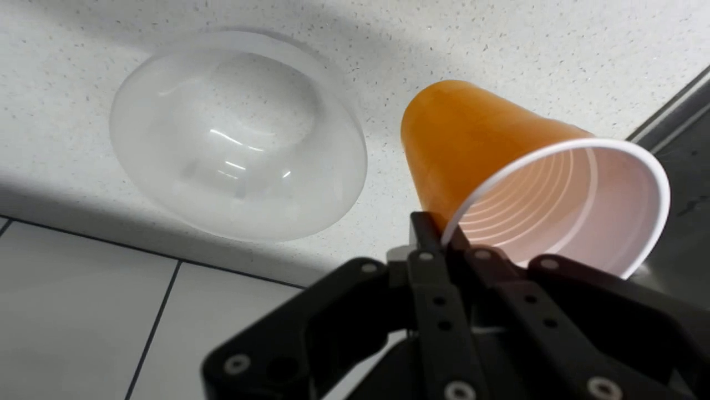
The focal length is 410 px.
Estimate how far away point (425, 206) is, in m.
0.181
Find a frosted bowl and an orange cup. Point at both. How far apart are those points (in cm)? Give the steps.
Frosted bowl: pixel (238, 144), depth ≈ 41.3 cm
Orange cup: pixel (466, 144), depth ≈ 16.5 cm
Difference in the image plane ≈ 16.8 cm
Depth difference = 41.3 - 16.5 = 24.8 cm
Straight-line distance = √(difference in the image plane² + depth difference²) = √(16.8² + 24.8²) = 30.0 cm
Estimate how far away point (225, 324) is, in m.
0.535
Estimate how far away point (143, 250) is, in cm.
56.6
